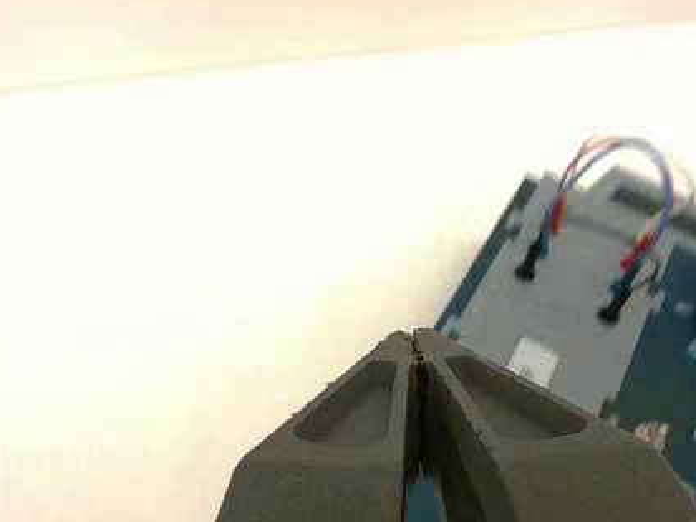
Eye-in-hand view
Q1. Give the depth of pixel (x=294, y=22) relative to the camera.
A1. Roughly 64.6 cm.

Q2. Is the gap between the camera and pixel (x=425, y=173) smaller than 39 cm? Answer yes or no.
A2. no

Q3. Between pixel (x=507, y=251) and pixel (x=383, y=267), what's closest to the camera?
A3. Pixel (x=507, y=251) is nearer.

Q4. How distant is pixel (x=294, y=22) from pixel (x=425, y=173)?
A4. I'd say 18.8 cm.

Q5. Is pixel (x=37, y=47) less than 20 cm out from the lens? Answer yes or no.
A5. no

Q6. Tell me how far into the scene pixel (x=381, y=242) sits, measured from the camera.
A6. Close to 55.0 cm.

